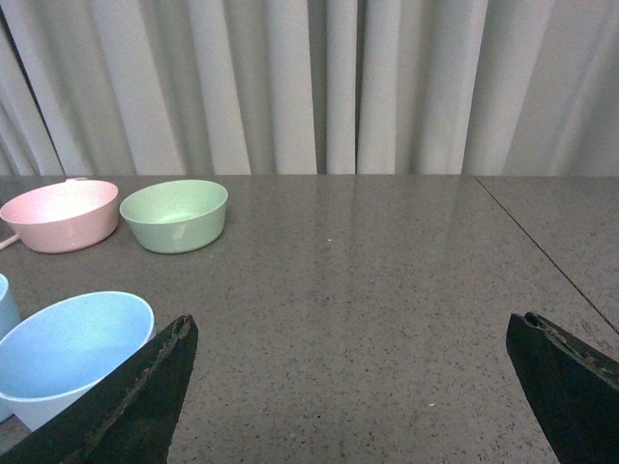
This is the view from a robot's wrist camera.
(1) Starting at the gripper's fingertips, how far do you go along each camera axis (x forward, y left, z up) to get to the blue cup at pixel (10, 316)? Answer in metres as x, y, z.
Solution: (0.140, 0.197, -0.028)
